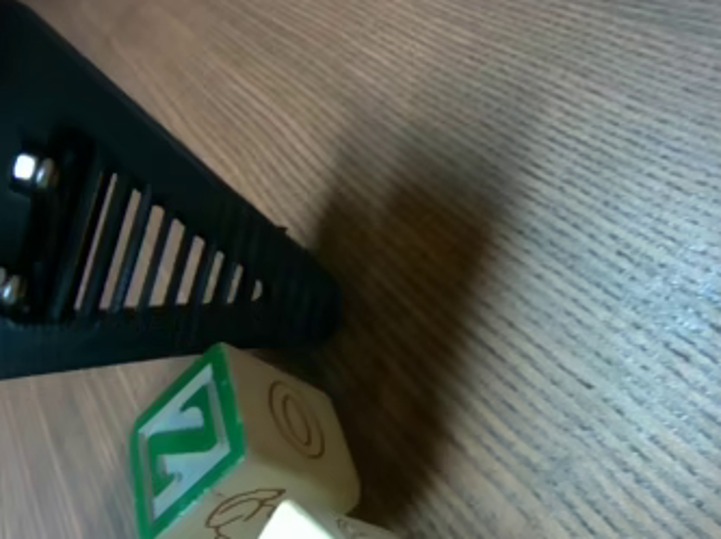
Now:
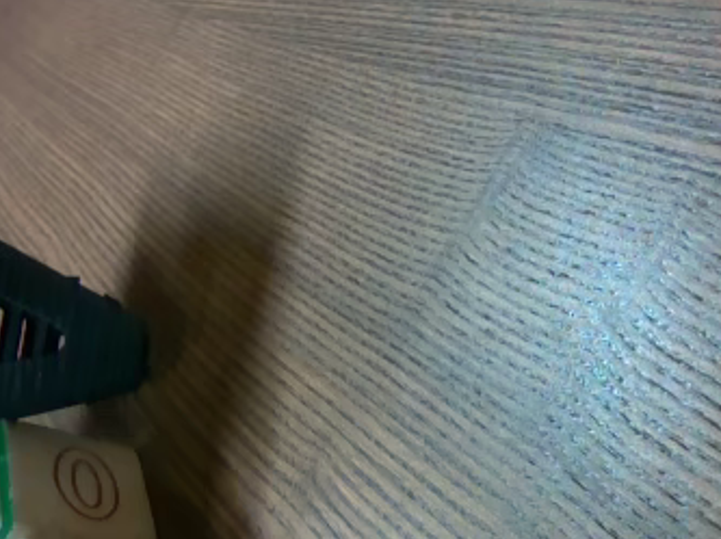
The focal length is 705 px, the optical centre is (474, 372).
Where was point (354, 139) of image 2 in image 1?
[626, 102]
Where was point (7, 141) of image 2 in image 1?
[182, 67]
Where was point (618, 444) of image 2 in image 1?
out of view
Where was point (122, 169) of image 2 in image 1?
[321, 107]
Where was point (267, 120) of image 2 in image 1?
[509, 71]
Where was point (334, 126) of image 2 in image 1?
[599, 85]
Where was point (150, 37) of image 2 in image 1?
out of view
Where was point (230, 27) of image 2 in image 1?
out of view
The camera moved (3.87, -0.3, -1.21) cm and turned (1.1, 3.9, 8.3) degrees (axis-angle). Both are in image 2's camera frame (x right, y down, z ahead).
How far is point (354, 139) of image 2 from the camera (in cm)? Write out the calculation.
Match in image 1: (626, 102)
Lens distortion: small
With the camera's turn undone = (626, 102) rotated by (-1.1, -3.9, -8.3) degrees = (537, 105)
Parallax in x = 537 - 354 = 183 px
Pixels from centre = 537 - 474 = 63 px
Depth = (focal length × move right - pixels from centre × move ahead) / parallax = (705 × 3.87 - 63 × (-1.21)) / 183 = (2728.35 - (-76.23)) / 183 = 2804.58 / 183 = 15.3 cm
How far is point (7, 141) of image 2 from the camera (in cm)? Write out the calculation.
Match in image 1: (182, 67)
Lens distortion: small
With the camera's turn undone = (182, 67) rotated by (-1.1, -3.9, -8.3) degrees = (85, 123)
Parallax in x = 85 - 7 = 78 px
Pixels from centre = 85 - 474 = -389 px
Depth = (focal length × move right - pixels from centre × move ahead) / parallax = (705 × 3.87 - (-389) × (-1.21)) / 78 = (2728.35 - 470.69) / 78 = 2257.66 / 78 = 28.9 cm
